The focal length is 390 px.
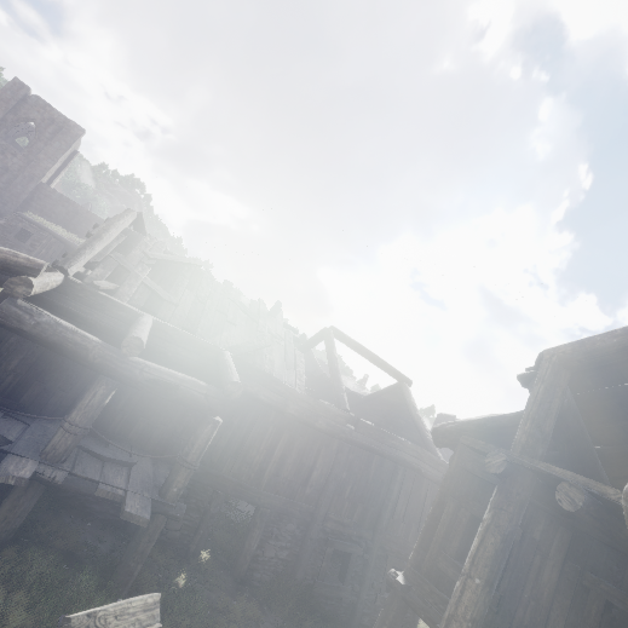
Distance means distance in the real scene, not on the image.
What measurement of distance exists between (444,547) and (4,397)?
998 cm

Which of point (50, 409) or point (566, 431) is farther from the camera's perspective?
point (50, 409)

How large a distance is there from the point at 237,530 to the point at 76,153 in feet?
134

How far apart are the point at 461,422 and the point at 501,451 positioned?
361 cm

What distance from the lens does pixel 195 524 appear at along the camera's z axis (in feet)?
35.1

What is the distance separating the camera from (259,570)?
1136 cm

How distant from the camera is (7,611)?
19.2 ft

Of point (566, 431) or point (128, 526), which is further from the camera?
point (128, 526)

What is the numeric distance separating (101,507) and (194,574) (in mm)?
2750

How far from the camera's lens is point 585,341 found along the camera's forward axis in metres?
5.40

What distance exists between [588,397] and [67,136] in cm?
4266

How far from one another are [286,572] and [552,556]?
7768mm

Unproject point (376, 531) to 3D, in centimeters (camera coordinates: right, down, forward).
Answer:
(208, 703, 1296)

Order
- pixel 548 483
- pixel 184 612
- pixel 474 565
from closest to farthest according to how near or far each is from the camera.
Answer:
pixel 474 565 → pixel 548 483 → pixel 184 612

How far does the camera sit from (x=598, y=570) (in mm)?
6071

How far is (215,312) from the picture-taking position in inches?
521

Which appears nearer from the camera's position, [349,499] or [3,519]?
[3,519]

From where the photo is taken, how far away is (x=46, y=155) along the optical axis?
34.4 m

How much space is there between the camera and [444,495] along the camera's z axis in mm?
8465

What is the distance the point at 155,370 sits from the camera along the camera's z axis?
835 cm

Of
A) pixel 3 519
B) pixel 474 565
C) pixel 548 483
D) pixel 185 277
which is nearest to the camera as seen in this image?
pixel 474 565

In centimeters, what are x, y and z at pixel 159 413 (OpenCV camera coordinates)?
(-393, 251, 1039)

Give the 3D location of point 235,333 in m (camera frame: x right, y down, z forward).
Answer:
(-2.55, 0.60, 13.01)
